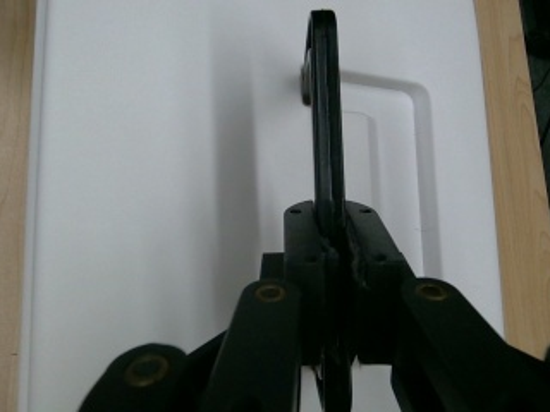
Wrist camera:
Find the distance between the surface at (19, 217) and the surface at (490, 67). (in millimeters) No need to be exact. Write numbers in words.

four hundred twenty millimetres

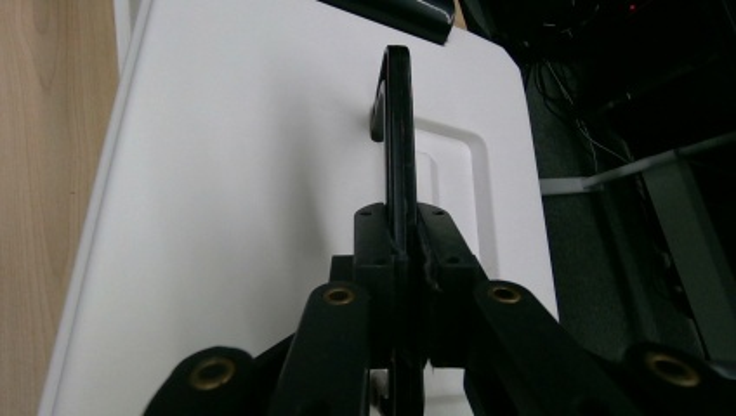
Find the distance between the surface at (506, 337) and the surface at (150, 196). (in millimeters) No need to be exact. Write numbers in words.

one hundred thirty-four millimetres

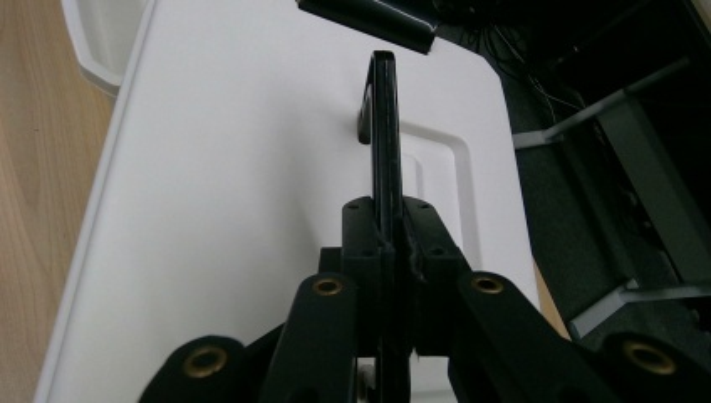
Find the distance between the surface at (676, 257) and the surface at (565, 225). (in millimeters) No need to be exact. Write numbers in words.

three hundred forty-five millimetres

